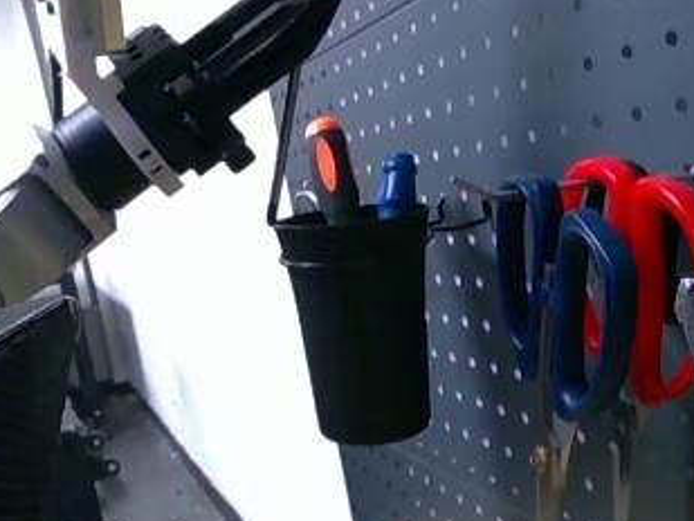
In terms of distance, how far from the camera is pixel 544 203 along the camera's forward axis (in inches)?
12.01

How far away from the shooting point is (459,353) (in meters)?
0.551

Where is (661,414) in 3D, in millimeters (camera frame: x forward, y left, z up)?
(383, -134, -66)

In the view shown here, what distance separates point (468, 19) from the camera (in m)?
0.460

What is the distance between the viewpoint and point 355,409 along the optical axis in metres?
0.448

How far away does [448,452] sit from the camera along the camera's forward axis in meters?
0.609

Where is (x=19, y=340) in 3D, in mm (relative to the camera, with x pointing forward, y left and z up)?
(83, 31, -8)

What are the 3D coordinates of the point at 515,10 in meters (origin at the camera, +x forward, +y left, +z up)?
(0.420, -0.079, 0.118)

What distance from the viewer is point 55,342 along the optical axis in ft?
0.303

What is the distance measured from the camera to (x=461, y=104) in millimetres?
481

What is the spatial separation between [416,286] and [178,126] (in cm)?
14.5

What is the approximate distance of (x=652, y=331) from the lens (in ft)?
1.017

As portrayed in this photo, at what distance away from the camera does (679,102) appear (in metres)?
0.337
